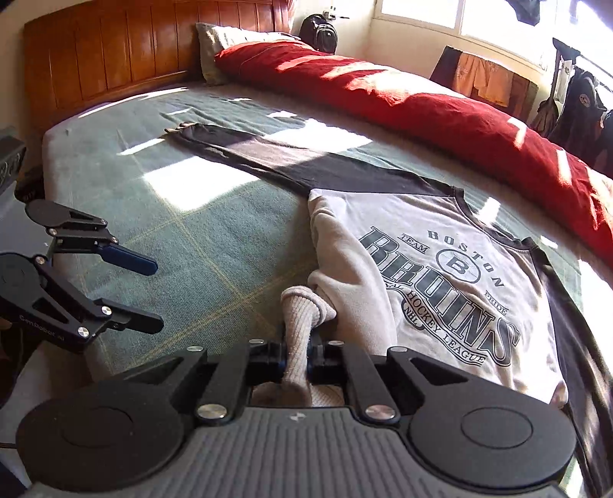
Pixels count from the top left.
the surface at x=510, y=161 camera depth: 50 centimetres
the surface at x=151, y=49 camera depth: 91 centimetres
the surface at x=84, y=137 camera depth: 52 centimetres
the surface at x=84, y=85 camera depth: 78 centimetres
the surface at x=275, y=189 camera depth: 38 centimetres
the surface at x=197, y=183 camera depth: 38 centimetres
